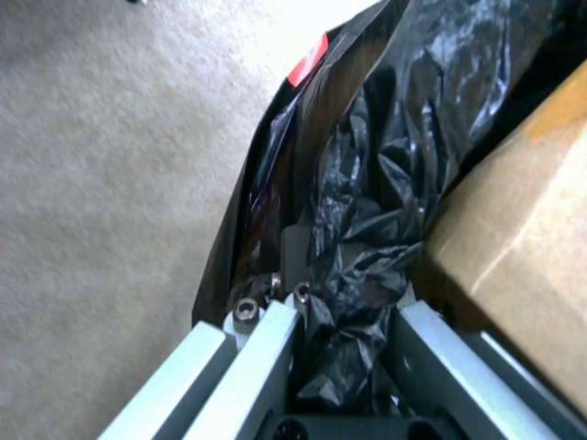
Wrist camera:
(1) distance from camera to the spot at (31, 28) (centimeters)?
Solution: 41.2
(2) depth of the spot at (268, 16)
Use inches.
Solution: 29.4
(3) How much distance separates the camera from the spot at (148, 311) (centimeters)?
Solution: 38.3
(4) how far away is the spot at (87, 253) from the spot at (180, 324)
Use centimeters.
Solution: 13.0
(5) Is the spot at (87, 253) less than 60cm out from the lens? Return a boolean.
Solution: True
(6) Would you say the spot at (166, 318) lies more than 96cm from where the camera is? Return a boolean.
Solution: False
